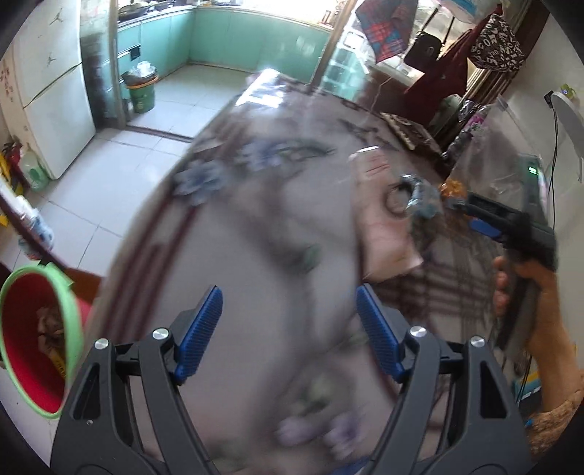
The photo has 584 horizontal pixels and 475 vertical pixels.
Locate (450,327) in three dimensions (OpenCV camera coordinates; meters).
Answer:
(0.222, 0.137, 0.231)

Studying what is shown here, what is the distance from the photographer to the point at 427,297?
0.244 metres

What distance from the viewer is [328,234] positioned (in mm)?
248

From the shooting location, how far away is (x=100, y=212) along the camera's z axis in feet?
2.821

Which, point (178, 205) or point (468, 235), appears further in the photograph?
point (468, 235)

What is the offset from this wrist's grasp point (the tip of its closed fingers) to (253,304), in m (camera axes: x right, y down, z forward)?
(-0.032, 0.031, 0.056)

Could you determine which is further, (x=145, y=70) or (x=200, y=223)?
(x=145, y=70)

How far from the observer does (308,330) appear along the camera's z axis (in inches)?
7.38

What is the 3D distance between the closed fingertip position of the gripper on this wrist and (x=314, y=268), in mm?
95

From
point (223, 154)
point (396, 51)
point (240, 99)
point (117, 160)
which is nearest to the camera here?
point (223, 154)

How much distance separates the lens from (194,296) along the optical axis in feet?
0.573

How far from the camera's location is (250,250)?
0.696 feet

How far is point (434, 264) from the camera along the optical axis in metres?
0.279

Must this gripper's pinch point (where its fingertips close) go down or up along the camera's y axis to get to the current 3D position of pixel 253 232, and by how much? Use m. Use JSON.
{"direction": "up", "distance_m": 0.031}

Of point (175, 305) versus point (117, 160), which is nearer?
point (175, 305)

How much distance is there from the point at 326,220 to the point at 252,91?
0.300m

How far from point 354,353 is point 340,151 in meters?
0.289

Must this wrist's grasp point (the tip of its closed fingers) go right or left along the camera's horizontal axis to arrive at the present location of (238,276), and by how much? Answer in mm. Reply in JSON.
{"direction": "left", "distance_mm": 46}

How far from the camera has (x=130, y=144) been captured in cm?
112.2

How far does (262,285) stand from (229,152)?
0.569ft

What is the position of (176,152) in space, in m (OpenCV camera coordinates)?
(-0.694, -0.467, 1.186)

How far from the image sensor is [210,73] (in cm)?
183.3

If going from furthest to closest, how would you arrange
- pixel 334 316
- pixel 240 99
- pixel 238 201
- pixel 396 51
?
1. pixel 396 51
2. pixel 240 99
3. pixel 238 201
4. pixel 334 316

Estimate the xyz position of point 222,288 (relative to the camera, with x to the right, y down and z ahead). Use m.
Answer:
(-0.059, 0.052, 0.186)

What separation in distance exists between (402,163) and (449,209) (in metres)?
0.135

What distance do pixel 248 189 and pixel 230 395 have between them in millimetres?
209

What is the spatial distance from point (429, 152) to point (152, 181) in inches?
48.89
